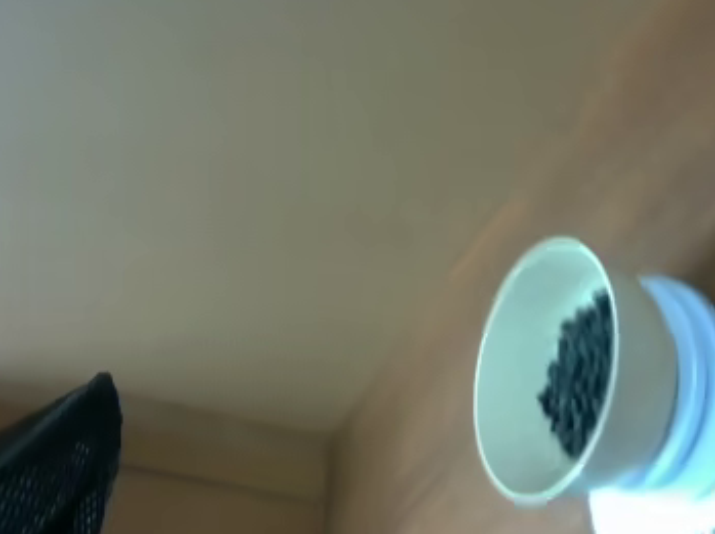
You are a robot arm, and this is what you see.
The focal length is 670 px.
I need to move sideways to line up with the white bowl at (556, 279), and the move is 82 mm to the right.
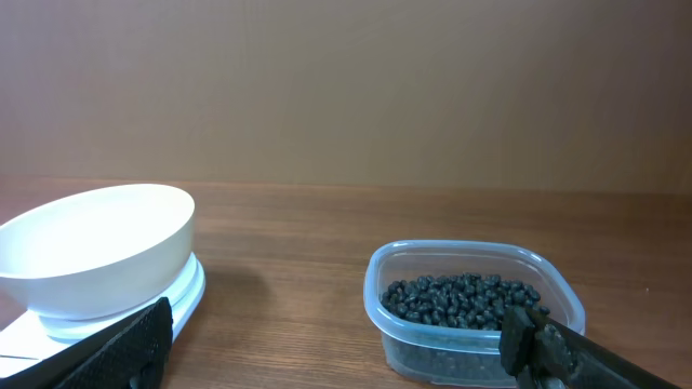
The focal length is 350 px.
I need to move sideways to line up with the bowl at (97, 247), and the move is 268 mm to the left.
